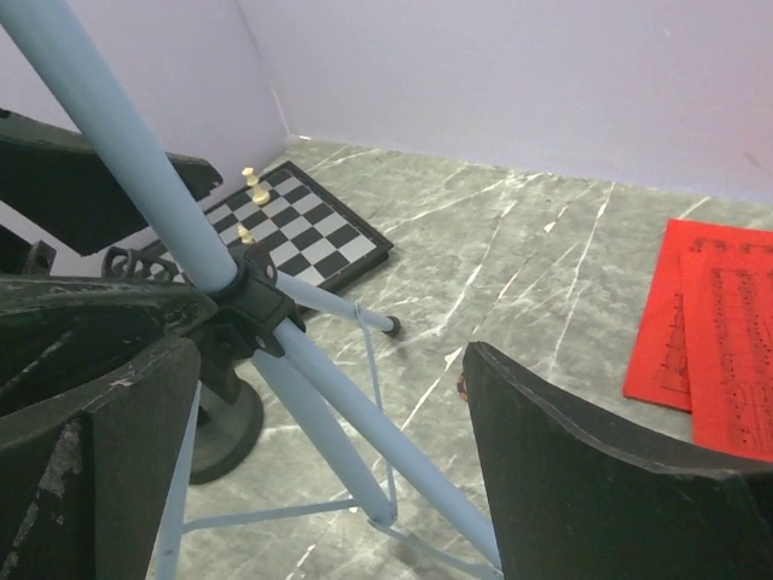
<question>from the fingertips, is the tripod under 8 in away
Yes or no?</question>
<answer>yes</answer>
